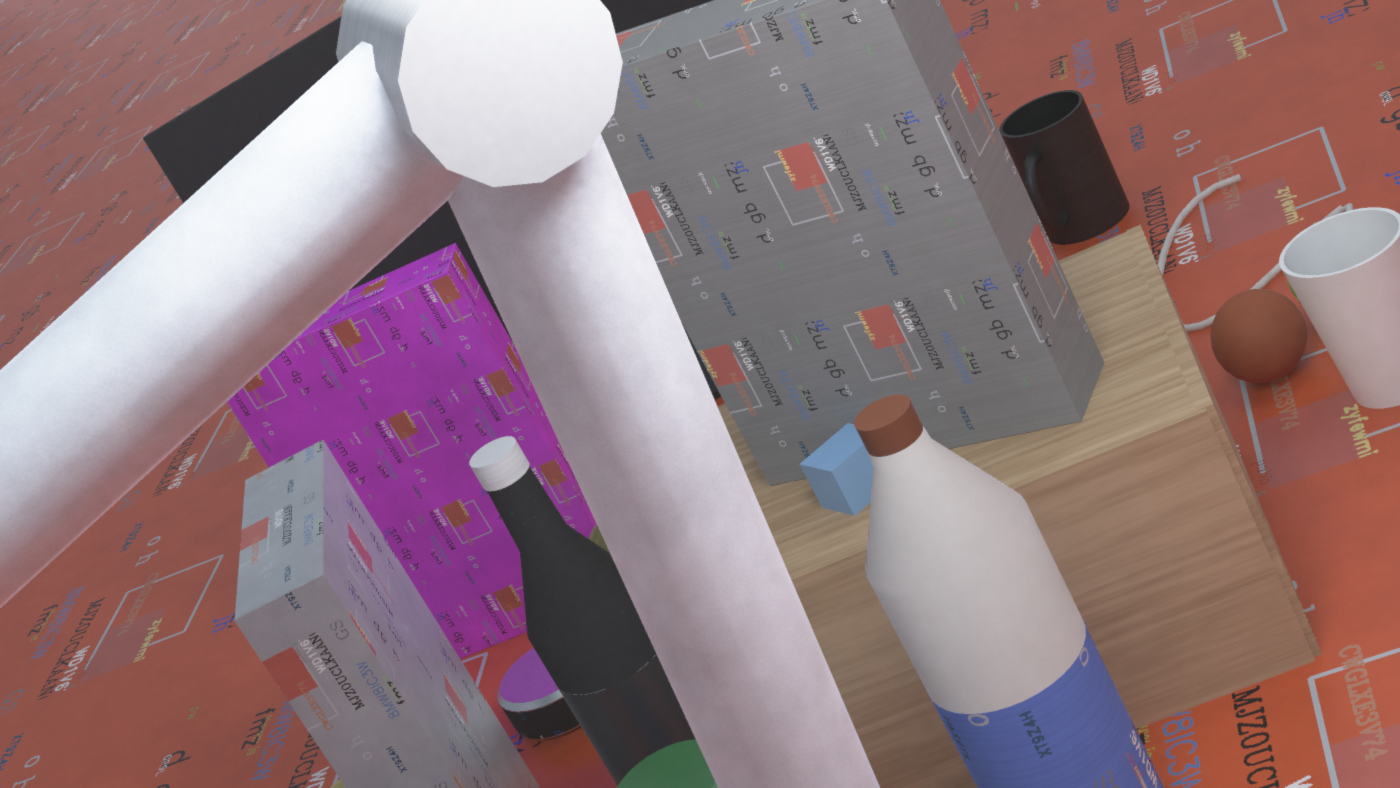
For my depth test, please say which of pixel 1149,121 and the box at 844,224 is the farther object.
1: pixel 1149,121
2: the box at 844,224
1
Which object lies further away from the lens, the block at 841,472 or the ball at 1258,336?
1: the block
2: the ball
2
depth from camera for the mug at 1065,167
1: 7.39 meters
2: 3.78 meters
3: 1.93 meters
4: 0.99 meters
3
